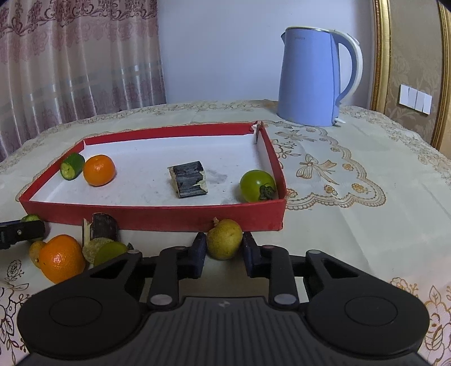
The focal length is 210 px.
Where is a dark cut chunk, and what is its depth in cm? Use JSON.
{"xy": [103, 228], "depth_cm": 14.7}
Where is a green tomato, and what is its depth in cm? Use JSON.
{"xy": [258, 186], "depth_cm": 19.2}
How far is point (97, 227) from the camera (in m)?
0.14
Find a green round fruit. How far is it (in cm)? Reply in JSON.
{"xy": [108, 252], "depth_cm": 12.4}
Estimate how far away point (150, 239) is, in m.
0.17
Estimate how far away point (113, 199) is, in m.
0.22
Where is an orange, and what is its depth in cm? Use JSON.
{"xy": [99, 170], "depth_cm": 22.8}
